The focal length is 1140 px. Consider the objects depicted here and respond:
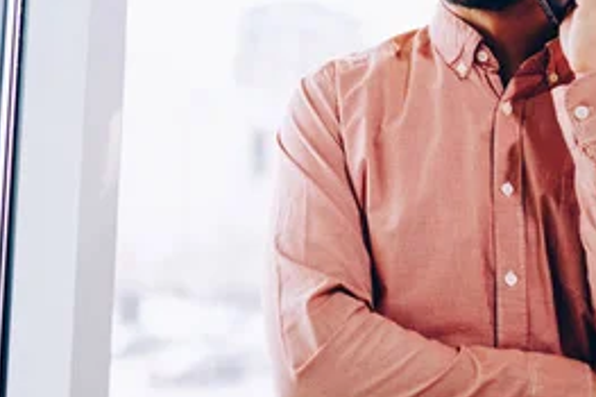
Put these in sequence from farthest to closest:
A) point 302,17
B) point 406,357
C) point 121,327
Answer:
point 302,17
point 121,327
point 406,357

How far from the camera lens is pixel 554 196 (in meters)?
1.45

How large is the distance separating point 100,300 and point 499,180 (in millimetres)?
551

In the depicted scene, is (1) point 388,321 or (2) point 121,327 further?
(2) point 121,327

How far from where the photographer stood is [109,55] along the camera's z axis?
5.11ft

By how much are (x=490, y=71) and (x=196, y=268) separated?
1294 mm

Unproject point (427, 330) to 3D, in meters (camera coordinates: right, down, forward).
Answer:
(0.16, 0.16, 1.41)

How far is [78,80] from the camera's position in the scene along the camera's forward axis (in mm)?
1533

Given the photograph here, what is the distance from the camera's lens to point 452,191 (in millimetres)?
1429

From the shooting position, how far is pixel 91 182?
153 cm

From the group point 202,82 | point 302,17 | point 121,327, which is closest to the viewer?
point 121,327

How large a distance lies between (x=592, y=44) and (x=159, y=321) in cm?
100

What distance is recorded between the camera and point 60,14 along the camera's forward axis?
1.57 meters

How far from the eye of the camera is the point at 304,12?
2.99m

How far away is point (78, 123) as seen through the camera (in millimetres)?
1521

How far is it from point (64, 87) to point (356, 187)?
0.43 m

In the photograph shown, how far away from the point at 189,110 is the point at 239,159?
1.40 metres

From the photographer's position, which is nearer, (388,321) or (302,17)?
(388,321)

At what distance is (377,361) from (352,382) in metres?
0.04

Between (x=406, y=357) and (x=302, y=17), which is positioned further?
(x=302, y=17)

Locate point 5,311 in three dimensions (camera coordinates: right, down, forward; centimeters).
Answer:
(-41, 16, 159)

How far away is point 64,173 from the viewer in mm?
1532

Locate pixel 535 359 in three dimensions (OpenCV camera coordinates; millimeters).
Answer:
(274, 185, 1336)
